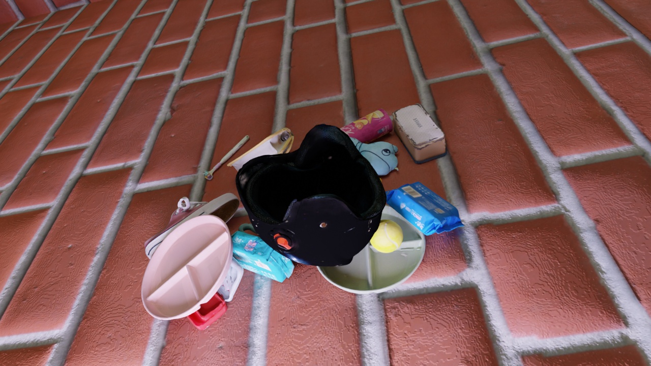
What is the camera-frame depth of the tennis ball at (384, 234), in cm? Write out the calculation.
Edge pixels: (396, 222), (380, 252)
Actual size across the view: about 6.6 cm
Size in the image = sqrt((396 - 380)^2 + (252 - 222)^2) = 34 px
Focal length: about 470 px
Depth = focal length * actual size / size in the image = 470 * 6.6 / 34 = 91.2 cm
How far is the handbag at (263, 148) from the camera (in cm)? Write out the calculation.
Edge pixels: (228, 166), (291, 131)
Actual size across the view: about 18.9 cm
Size in the image = sqrt((291 - 228)^2 + (166 - 131)^2) = 72 px
Depth = focal length * actual size / size in the image = 470 * 18.9 / 72 = 123.4 cm
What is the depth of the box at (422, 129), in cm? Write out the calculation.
Edge pixels: (402, 107), (436, 158)
Actual size across the view: about 15.2 cm
Size in the image = sqrt((436 - 402)^2 + (158 - 107)^2) = 61 px
Depth = focal length * actual size / size in the image = 470 * 15.2 / 61 = 117.1 cm
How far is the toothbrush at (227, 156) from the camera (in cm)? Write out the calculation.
Edge pixels: (205, 178), (249, 138)
Actual size across the view: about 16.8 cm
Size in the image = sqrt((249 - 205)^2 + (178 - 138)^2) = 59 px
Depth = focal length * actual size / size in the image = 470 * 16.8 / 59 = 133.8 cm
